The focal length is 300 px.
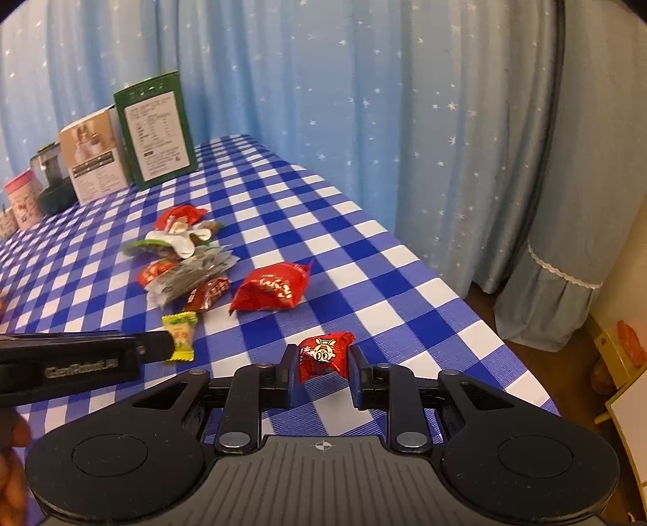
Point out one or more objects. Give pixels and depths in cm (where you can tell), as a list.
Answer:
- beige box (95, 158): 45.7 cm
- small red candy (324, 356): 13.3 cm
- red-and-white tin (22, 198)
- yellow-green wrapped candy (181, 336): 20.6 cm
- larger red packet (271, 289): 21.5 cm
- green box (156, 130): 43.1 cm

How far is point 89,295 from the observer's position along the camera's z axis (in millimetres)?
266

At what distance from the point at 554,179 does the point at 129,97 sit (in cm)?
113.3

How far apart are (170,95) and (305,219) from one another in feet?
1.176

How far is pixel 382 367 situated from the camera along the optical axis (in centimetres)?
9.7

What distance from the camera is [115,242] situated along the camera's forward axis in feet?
1.133

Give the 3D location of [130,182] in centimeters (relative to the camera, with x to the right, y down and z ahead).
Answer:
(-41.2, -21.0, 53.1)

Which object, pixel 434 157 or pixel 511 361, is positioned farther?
pixel 434 157

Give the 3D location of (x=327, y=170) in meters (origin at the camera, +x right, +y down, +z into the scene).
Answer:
(0.015, -0.335, 0.891)

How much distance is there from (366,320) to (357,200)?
81.0cm

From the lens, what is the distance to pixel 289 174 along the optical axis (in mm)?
444

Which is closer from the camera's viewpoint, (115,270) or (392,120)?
(115,270)

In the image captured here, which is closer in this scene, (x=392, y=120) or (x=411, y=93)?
(x=411, y=93)

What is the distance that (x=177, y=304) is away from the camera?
0.246 metres

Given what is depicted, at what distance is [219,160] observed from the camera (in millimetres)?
550

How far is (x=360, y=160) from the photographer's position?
2.944ft

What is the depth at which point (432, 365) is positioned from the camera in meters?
0.185

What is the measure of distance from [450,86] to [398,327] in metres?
0.841
